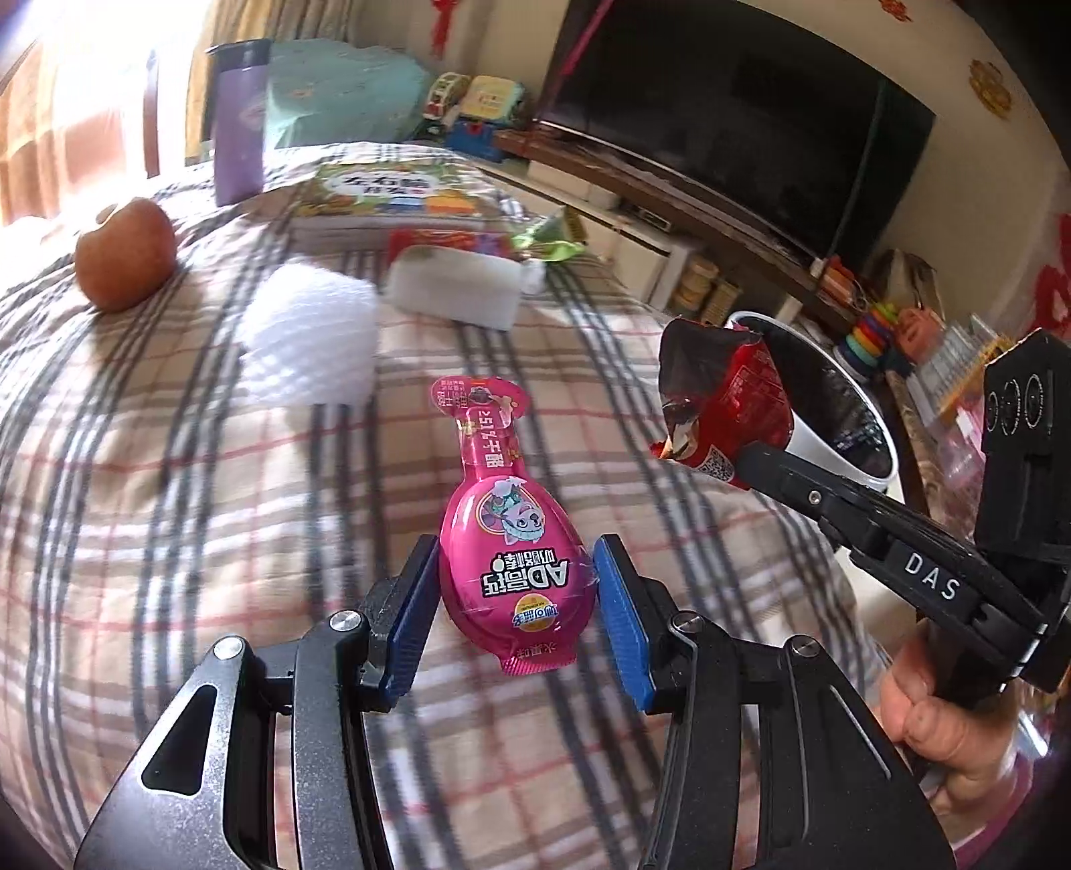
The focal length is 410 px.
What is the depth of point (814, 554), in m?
0.189
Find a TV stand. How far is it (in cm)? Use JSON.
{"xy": [689, 215], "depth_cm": 94.0}
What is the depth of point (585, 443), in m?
0.205
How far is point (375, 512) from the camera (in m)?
0.153
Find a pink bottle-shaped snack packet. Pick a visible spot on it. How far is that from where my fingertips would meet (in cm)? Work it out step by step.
Where the fingertips would meet: at (514, 548), depth ≈ 13.1 cm
Pink bottle-shaped snack packet: at (515, 563), depth ≈ 10.7 cm
Ahead = object depth − fingertip depth = 10.7 − 13.1 = -2.4 cm
Right of the fingertips ≈ 0.0 cm
Down from the fingertips ≈ -0.2 cm
Straight-line distance = √(ahead² + right² + down²) = √((-2.4)² + 0.0² + (-0.2)²) = 2.4 cm
